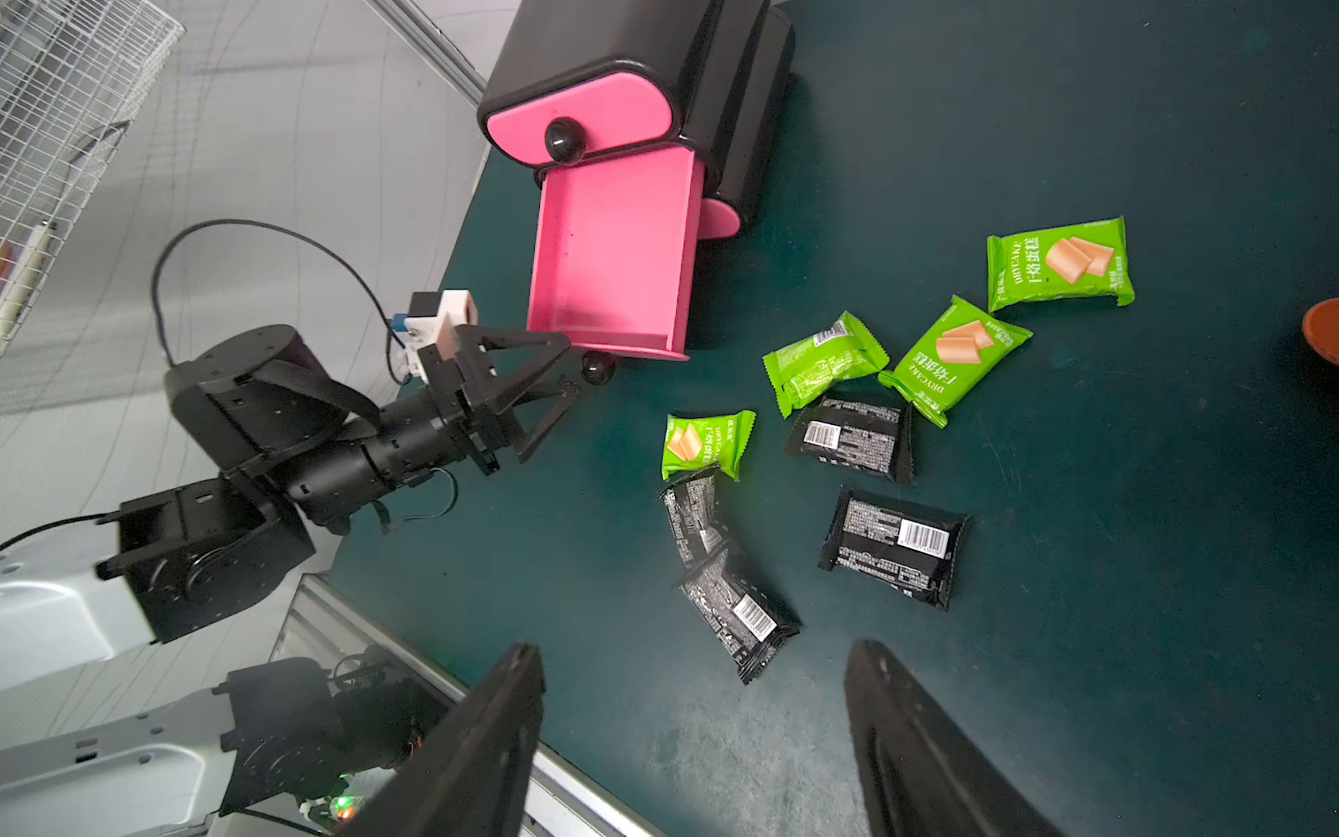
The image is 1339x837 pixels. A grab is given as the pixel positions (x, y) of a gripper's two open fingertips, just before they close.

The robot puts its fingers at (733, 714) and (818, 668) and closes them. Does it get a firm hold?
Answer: No

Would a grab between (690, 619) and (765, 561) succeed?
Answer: Yes

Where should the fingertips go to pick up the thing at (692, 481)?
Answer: [[679, 600], [757, 556]]

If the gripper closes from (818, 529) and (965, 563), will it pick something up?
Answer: Yes

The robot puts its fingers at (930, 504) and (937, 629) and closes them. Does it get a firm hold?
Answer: Yes

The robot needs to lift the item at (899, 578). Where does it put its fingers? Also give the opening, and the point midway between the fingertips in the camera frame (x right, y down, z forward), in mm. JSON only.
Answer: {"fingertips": [[877, 601], [898, 497]], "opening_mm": 65, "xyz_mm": [136, 85, 310]}

